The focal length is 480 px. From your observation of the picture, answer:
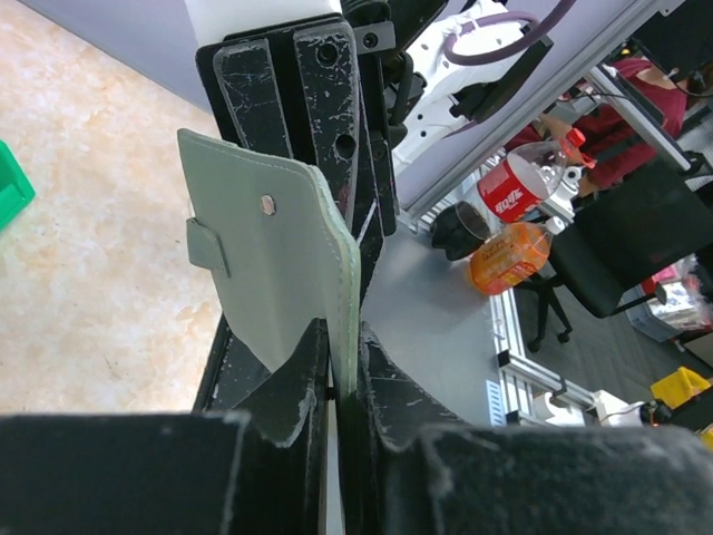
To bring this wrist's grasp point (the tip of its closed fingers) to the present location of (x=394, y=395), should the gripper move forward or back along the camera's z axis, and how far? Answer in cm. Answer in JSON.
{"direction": "back", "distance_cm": 5.7}

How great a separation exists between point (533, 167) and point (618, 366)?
2.914 metres

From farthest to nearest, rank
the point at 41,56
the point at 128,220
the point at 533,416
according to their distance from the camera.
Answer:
the point at 533,416, the point at 41,56, the point at 128,220

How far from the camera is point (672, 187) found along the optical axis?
8.207 feet

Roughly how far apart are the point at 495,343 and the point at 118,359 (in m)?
0.685

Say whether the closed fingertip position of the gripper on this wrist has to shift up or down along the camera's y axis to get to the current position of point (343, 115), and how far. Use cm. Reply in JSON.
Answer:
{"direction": "up", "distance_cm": 7.6}

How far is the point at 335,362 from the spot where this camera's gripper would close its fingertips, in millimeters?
31

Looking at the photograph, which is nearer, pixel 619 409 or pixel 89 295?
pixel 89 295

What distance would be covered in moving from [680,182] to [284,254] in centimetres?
289.6

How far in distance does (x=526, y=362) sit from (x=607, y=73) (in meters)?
0.590

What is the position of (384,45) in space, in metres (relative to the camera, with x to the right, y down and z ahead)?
(0.011, -0.089, 0.192)

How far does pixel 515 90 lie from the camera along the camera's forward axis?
513 millimetres

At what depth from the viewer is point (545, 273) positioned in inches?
115.78

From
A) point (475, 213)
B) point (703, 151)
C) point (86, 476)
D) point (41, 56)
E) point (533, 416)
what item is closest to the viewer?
point (86, 476)

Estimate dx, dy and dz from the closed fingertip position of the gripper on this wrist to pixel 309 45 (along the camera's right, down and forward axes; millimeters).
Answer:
(-12, -98, 21)

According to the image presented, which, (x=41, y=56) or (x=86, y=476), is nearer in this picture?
(x=86, y=476)

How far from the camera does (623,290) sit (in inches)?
105.18

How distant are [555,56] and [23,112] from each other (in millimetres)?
765

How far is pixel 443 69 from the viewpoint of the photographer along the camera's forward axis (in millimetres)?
397

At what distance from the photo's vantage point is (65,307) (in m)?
0.500

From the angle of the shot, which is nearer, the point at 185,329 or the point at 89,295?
the point at 89,295

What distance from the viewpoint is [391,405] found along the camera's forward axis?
0.084 meters

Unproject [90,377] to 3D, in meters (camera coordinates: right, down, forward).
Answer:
(-0.271, 0.112, 0.479)

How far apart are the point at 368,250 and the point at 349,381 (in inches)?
4.75

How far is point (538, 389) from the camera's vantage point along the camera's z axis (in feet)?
3.104

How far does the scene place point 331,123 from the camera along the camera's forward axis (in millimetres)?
180

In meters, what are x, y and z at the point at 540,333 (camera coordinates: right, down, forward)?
(1.015, 0.366, 2.679)
